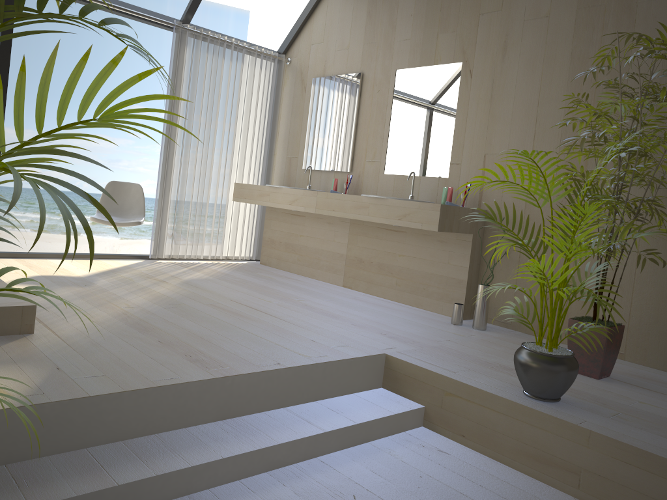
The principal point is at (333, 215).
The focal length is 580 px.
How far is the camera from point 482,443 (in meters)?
2.42

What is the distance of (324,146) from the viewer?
17.4 feet

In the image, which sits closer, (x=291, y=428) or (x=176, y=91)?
(x=291, y=428)

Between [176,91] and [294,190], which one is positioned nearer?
[294,190]

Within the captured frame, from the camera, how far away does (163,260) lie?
5.24m

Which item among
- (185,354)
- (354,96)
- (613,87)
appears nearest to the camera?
(185,354)

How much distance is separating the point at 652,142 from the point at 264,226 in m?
3.80

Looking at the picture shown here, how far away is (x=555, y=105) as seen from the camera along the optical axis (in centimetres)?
371

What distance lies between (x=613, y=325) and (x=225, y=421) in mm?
1907

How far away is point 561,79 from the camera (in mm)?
3698

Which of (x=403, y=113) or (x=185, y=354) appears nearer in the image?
(x=185, y=354)

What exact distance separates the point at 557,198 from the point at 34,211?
45.7 ft

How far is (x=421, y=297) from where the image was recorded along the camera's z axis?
13.9ft

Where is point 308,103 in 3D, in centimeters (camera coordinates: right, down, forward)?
(-24, -107, 555)

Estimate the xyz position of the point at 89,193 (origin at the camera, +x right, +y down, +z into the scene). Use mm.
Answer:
(-6054, -556, 14309)

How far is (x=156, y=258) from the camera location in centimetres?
505

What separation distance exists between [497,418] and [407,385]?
0.48m

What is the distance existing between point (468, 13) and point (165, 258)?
10.8 ft

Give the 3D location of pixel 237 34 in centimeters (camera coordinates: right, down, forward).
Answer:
(-259, -489, 1556)

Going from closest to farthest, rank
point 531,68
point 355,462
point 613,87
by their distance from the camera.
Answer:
point 355,462
point 613,87
point 531,68

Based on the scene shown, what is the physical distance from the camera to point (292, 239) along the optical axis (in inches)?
212

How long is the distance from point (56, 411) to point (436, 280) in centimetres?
284

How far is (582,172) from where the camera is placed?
115 inches
